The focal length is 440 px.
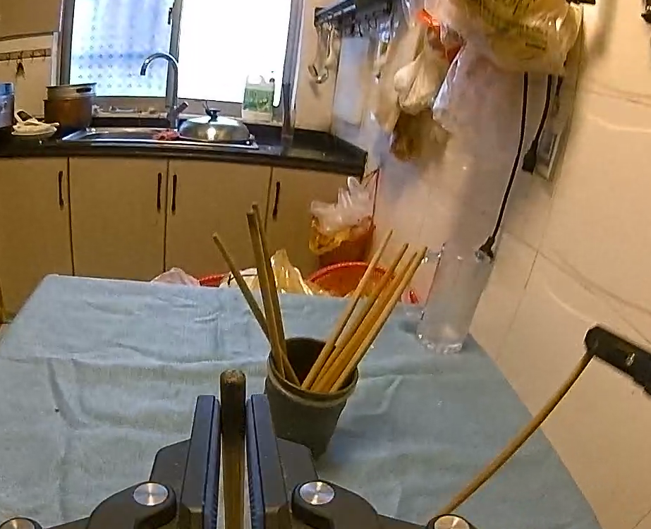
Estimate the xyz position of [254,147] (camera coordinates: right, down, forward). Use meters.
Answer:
(-0.242, -0.420, 1.493)

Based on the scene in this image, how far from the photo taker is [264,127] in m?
1.911

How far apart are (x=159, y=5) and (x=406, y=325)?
1864 mm

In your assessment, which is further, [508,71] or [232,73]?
[232,73]

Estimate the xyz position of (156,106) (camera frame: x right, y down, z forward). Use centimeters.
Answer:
(-75.4, -75.4, 181.3)

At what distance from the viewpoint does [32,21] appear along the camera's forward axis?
1394 mm

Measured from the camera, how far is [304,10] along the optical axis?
1746mm

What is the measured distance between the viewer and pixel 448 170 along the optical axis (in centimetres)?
99.8

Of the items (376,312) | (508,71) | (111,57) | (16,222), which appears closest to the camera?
(376,312)

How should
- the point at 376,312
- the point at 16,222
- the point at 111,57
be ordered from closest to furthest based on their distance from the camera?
the point at 376,312 < the point at 16,222 < the point at 111,57

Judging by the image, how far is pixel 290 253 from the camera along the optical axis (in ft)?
5.296

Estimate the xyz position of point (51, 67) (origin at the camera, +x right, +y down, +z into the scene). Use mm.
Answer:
(-1171, -929, 1516)

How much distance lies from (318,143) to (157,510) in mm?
1871

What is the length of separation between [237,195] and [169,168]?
0.826 feet

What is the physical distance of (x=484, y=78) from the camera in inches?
28.72

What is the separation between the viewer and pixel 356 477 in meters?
0.374

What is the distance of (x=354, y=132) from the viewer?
1638 mm

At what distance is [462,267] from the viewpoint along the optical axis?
579 mm

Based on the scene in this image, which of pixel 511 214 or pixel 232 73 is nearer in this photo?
pixel 511 214

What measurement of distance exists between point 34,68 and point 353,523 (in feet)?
6.991

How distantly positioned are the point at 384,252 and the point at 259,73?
3.677 feet

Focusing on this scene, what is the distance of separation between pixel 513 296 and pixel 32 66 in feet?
6.651
